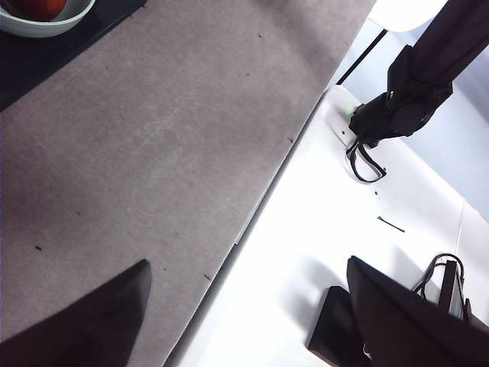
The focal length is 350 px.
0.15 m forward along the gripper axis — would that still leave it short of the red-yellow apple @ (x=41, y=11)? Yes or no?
Yes

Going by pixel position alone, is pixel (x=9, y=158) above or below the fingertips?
Above

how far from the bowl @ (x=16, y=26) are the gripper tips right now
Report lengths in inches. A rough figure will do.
12 in

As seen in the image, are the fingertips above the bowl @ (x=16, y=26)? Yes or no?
No

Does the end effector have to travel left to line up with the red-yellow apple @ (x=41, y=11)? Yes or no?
Yes

